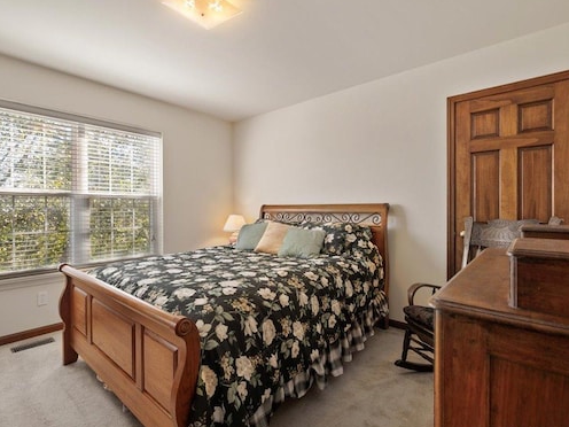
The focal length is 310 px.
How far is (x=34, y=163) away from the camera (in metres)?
2.79

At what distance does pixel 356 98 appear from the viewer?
3411mm

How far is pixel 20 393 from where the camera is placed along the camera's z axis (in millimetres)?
1925

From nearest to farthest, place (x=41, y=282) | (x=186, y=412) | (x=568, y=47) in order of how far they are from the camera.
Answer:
(x=186, y=412) → (x=568, y=47) → (x=41, y=282)

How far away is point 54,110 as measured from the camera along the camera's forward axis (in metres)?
2.87

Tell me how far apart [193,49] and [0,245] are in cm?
243

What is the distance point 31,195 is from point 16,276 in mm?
749

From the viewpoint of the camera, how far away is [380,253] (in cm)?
312

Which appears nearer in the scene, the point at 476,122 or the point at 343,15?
the point at 343,15

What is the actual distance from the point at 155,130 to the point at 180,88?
0.65 meters

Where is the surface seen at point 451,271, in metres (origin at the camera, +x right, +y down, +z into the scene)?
(1.48, 0.51, 2.80)

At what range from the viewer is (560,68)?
7.81 ft

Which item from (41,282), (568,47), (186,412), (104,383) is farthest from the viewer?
(41,282)

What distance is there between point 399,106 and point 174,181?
2791 millimetres

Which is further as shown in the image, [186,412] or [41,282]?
[41,282]

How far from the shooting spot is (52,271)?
289cm

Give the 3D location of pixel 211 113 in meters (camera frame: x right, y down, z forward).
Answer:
(-1.04, -1.42, 4.26)

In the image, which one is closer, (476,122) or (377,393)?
(377,393)

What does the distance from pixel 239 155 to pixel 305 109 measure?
4.33 feet

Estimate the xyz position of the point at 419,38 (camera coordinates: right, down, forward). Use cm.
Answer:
(107, -140, 249)

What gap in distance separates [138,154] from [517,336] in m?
3.82

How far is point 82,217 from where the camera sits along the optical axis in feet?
10.2

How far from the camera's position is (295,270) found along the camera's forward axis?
2.23 meters
